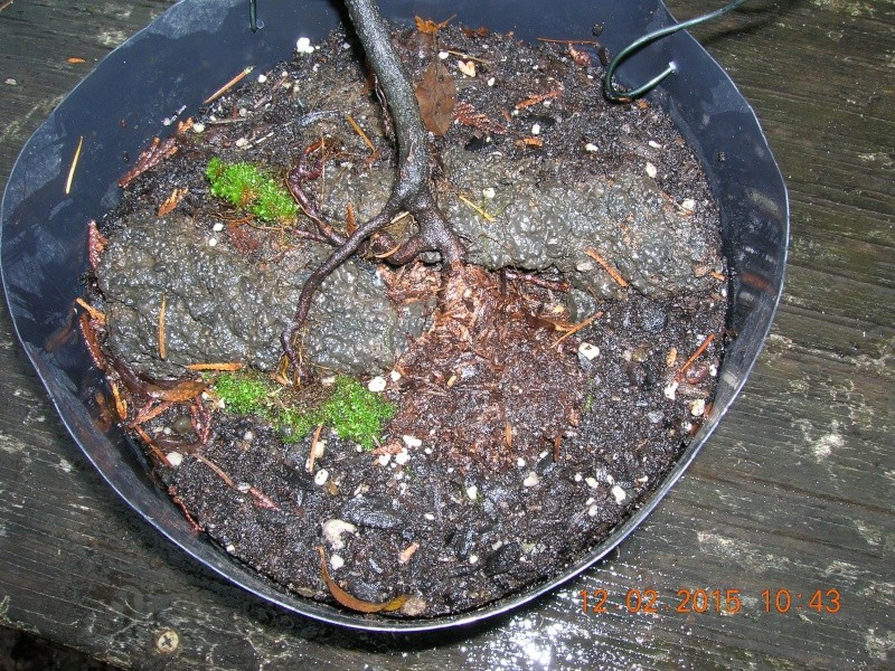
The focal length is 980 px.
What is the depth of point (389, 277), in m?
0.41
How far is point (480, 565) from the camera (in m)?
0.38
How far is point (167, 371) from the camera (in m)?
0.40
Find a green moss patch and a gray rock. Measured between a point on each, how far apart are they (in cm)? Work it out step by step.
Green moss patch: pixel (307, 409), depth ≈ 39.5 cm
Gray rock: pixel (558, 224), depth ≈ 40.0 cm
Offset in the image plane ≈ 12.7 cm
Depth offset = 40.0 − 39.5 = 0.5 cm
Total distance = √(offset in the image plane² + depth offset²) = √(12.7² + 0.5²) = 12.7 cm
